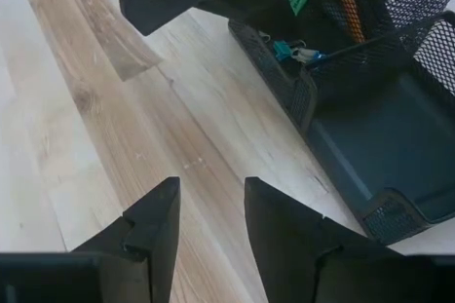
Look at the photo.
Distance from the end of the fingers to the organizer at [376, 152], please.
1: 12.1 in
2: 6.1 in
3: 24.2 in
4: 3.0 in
2
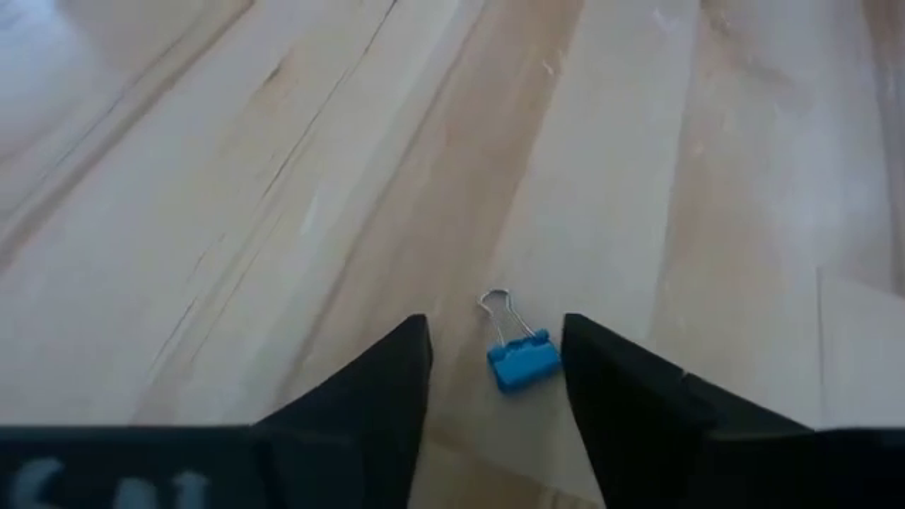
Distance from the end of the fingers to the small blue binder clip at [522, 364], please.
0.6 in
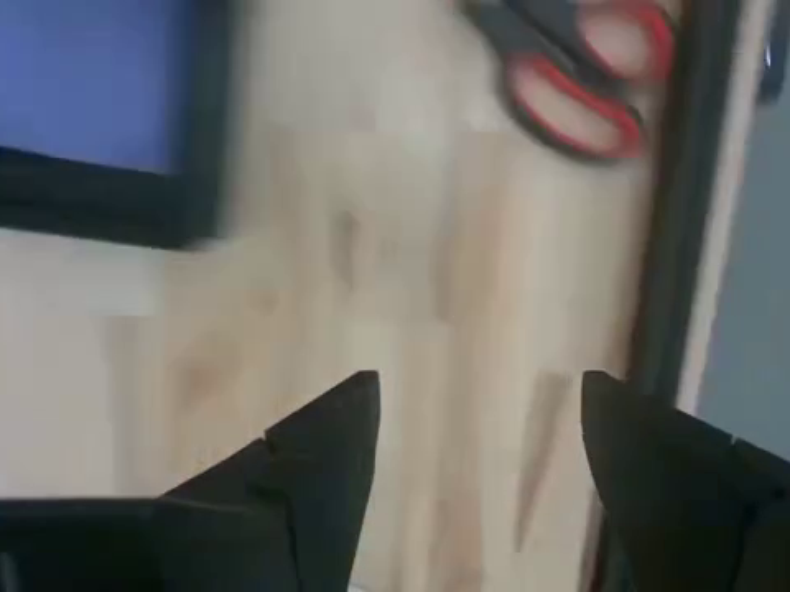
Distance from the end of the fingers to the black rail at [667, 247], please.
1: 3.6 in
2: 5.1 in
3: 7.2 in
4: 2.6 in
3
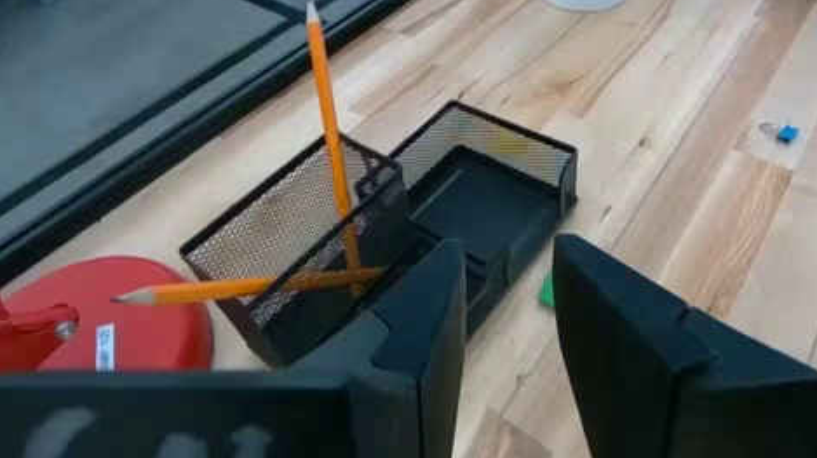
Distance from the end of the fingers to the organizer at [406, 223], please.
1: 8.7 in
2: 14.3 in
1
